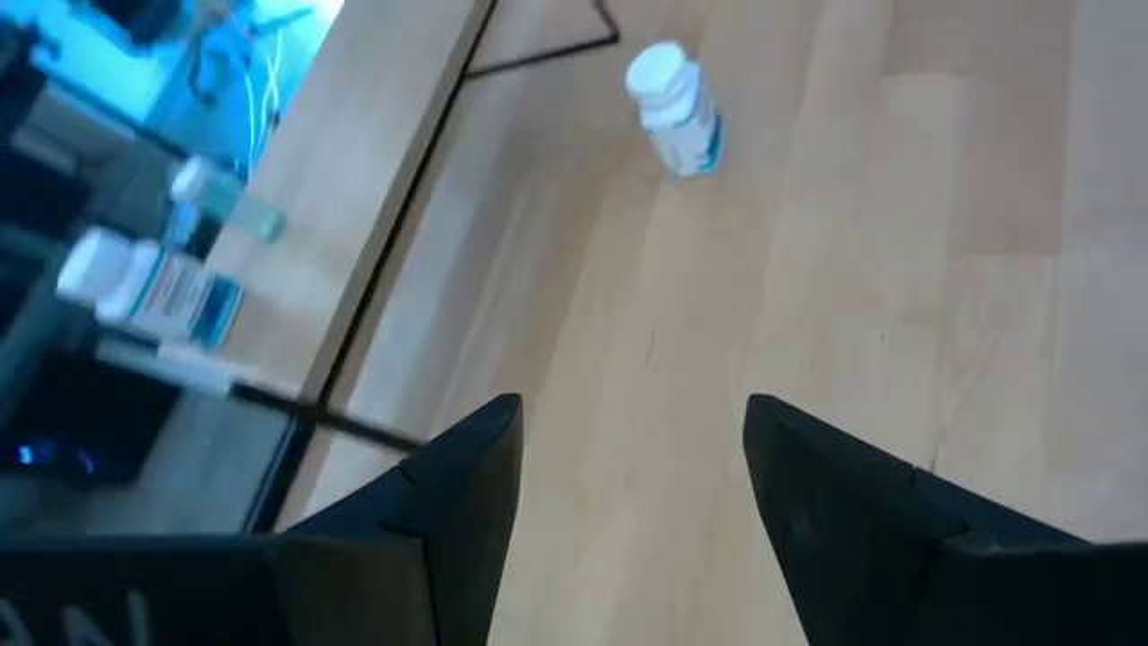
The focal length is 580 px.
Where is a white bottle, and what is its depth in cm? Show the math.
Location: (668, 90)
Edges: (648, 46), (704, 173)
Size in pixels = sqrt((704 - 648)^2 + (173 - 46)^2) = 139 px
True size: about 9.2 cm
Distance = focal length * true size / size in pixels = 580 * 9.2 / 139 = 38.4 cm
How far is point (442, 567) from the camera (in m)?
0.069
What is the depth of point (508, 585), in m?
0.367
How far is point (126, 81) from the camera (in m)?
3.439
